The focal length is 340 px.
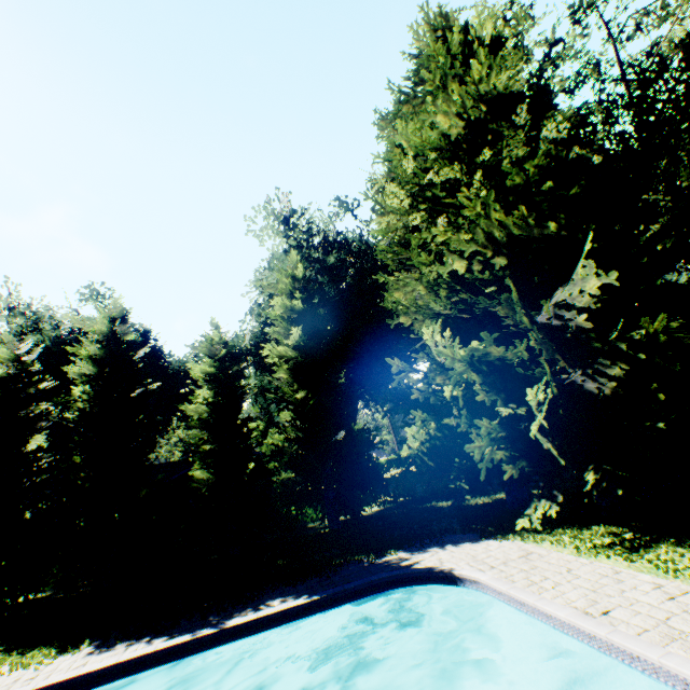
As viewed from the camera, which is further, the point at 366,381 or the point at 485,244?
the point at 366,381

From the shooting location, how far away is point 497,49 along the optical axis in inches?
617

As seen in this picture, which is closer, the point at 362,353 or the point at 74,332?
the point at 362,353

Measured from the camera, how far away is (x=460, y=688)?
27.0ft

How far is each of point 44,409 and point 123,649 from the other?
41.5 feet

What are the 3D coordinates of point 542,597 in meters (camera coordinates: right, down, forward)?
(4.30, 5.49, 7.49)

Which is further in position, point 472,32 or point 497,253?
point 472,32

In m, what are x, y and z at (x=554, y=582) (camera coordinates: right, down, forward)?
(4.95, 5.61, 8.14)

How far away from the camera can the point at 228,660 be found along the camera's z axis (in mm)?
8953

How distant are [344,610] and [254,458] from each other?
1770 cm

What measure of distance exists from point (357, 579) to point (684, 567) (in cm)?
812

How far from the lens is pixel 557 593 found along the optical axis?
301 inches

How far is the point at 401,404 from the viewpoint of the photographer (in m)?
17.1

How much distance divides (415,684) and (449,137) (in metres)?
19.3

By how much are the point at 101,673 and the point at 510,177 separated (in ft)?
62.4

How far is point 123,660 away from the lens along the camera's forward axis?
840cm

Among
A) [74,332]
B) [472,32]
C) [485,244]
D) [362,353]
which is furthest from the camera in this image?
[74,332]

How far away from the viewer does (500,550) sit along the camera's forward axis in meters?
10.9

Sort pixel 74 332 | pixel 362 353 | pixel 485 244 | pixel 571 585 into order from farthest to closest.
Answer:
1. pixel 74 332
2. pixel 362 353
3. pixel 485 244
4. pixel 571 585

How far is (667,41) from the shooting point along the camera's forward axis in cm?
1092

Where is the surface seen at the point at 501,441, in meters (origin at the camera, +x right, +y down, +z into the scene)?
(5.27, 3.24, 11.59)

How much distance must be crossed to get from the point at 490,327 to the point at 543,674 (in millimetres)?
11314

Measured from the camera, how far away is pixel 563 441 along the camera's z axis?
1120cm
